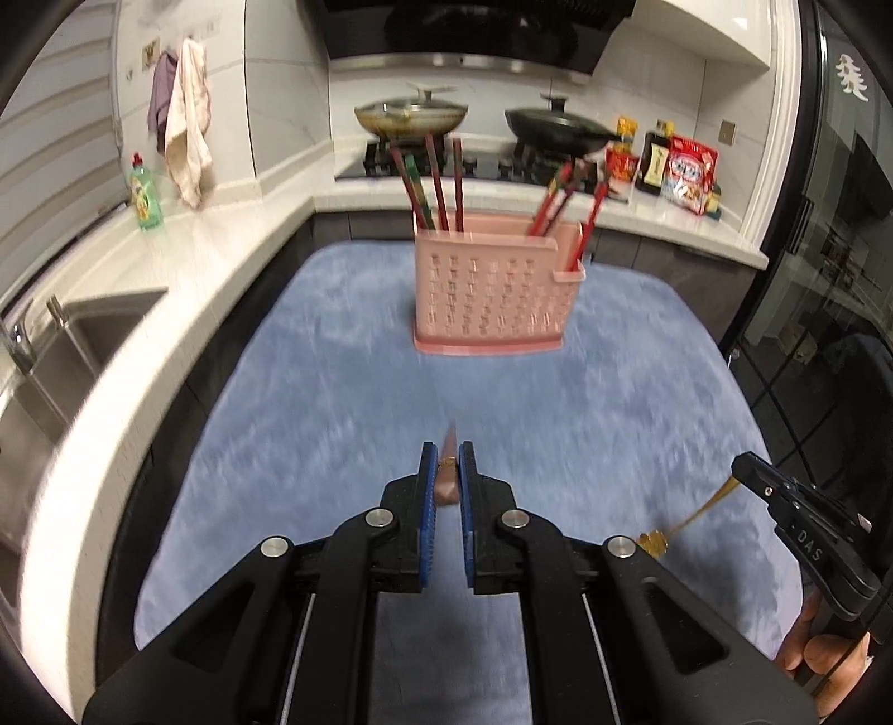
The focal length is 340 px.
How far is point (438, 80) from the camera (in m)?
0.90
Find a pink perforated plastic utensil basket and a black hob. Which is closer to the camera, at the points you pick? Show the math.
Pink perforated plastic utensil basket: at (494, 290), depth ≈ 34.2 cm
Black hob: at (528, 164), depth ≈ 82.3 cm
Compare the depths: 34.2 < 82.3
Closer: pink perforated plastic utensil basket
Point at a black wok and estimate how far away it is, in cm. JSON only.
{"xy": [550, 129], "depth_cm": 70.9}
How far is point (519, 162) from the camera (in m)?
0.91
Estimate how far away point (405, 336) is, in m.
0.41
